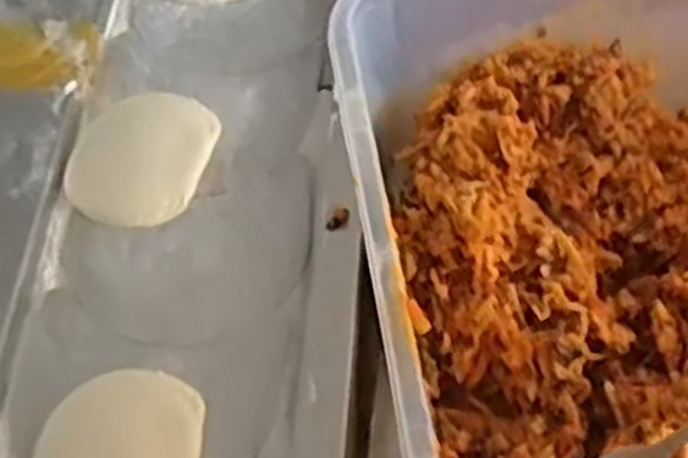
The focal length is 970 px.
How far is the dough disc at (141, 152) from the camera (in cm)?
58.4
